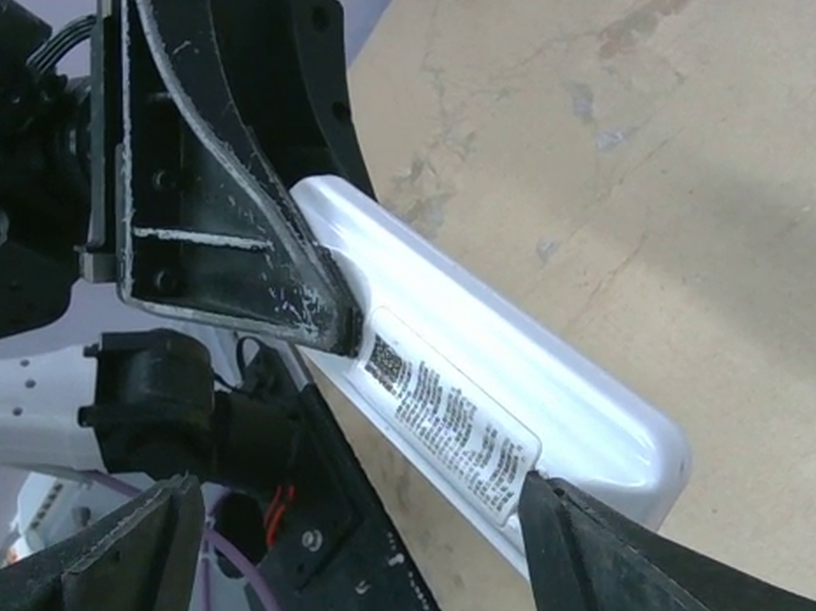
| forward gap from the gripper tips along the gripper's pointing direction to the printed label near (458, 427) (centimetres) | 1.8 |
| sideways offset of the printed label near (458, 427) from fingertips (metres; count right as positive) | +0.021 |
